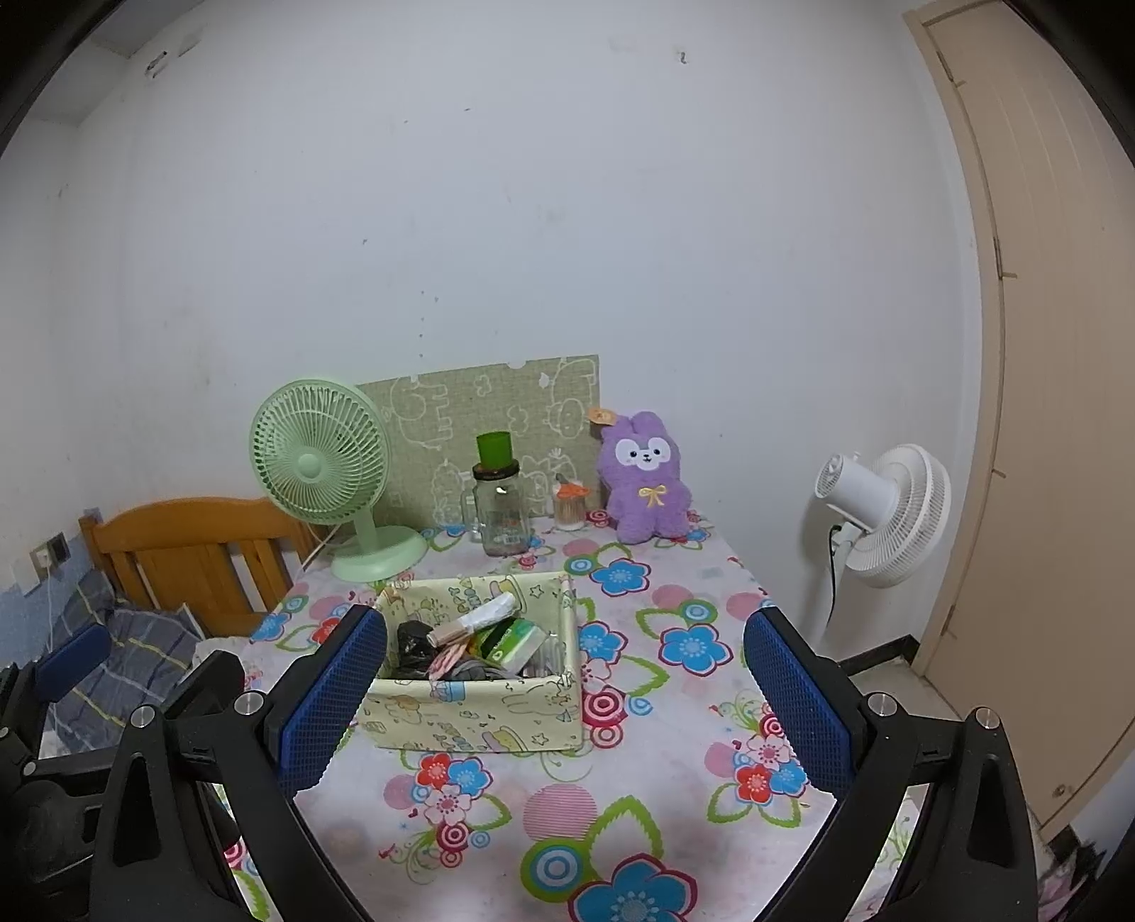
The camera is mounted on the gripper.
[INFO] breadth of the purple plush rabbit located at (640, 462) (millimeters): 119
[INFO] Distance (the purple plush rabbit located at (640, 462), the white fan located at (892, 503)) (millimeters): 499
